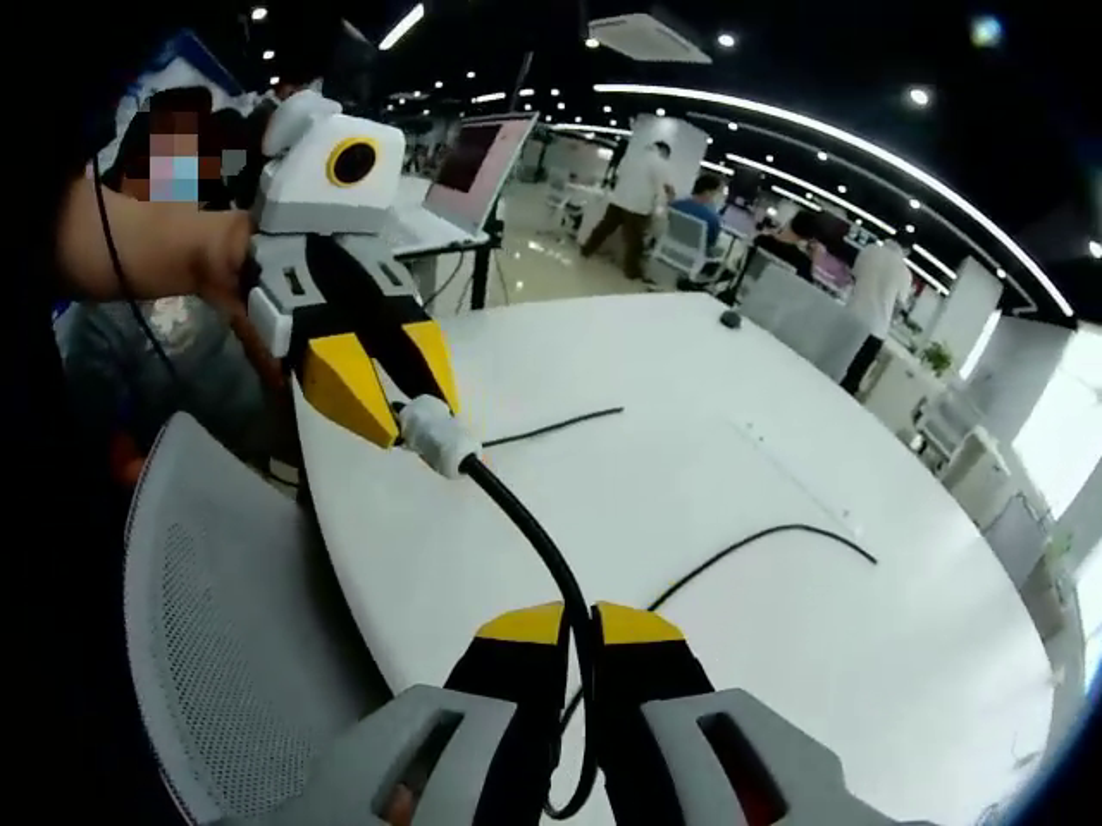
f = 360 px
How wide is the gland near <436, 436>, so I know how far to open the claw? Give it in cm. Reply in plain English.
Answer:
To grasp the gland near <436, 436>, the gripper must open about 1.7 cm.
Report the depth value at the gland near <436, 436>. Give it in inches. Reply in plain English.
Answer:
The gland near <436, 436> has a depth from the camera of 4.3 in.
